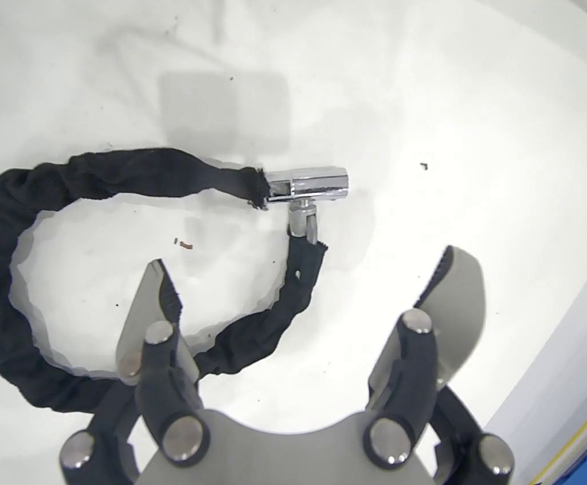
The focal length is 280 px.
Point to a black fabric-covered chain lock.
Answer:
[9,280]

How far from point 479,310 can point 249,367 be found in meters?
0.20

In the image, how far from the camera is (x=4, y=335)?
15.9 centimetres

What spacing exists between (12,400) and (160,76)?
0.27 meters

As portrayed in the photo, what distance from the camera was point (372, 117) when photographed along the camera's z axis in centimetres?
16.5

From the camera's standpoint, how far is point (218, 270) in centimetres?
18.8

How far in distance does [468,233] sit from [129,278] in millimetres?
248

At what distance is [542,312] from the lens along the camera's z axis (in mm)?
267

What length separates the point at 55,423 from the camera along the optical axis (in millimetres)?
219

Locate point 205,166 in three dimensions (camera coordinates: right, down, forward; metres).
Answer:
(-0.047, -0.038, 0.143)

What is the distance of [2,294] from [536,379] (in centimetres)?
221.4

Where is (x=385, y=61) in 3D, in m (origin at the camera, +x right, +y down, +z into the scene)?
(0.050, -0.101, 0.153)

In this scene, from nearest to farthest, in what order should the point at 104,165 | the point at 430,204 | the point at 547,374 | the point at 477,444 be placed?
the point at 477,444 < the point at 104,165 < the point at 430,204 < the point at 547,374

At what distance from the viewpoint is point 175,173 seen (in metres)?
0.14

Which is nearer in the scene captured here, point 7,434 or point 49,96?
point 49,96

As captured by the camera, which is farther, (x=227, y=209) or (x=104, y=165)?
(x=227, y=209)

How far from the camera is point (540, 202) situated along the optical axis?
0.21 m

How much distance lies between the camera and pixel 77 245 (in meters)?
0.17
